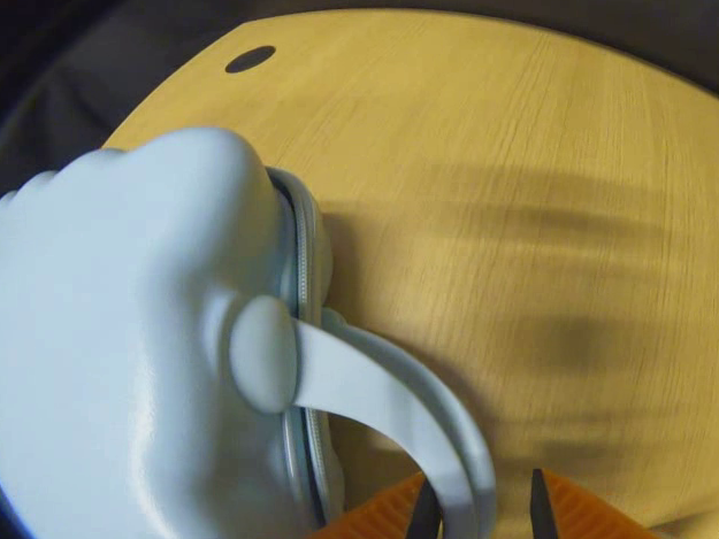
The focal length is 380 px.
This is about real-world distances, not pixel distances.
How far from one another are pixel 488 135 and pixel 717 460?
27.3cm

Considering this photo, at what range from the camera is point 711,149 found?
0.580 feet

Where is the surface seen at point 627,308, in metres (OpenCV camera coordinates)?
(0.138, 0.020, 0.154)

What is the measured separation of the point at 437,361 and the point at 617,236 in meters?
0.129

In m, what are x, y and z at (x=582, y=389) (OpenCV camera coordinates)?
(0.106, 0.066, 0.145)

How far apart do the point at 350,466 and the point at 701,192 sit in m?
0.296

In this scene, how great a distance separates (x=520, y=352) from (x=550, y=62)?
0.260 metres

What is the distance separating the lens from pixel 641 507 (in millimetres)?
112

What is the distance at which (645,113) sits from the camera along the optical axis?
0.646 ft

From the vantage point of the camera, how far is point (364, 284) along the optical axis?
0.189 metres

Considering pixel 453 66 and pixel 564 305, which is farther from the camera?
pixel 453 66

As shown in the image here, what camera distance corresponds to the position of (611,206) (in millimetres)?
176

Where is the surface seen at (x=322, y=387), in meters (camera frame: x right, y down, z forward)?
(-0.013, 0.039, 0.106)

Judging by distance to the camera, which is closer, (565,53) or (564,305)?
(564,305)

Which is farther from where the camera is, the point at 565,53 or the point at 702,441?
the point at 565,53

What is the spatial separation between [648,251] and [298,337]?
0.624 ft

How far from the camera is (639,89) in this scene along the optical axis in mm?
207

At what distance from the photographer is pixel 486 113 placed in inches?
8.45

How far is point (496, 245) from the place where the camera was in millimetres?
181

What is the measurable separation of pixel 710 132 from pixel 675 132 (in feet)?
0.156

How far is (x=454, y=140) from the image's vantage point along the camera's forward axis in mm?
210
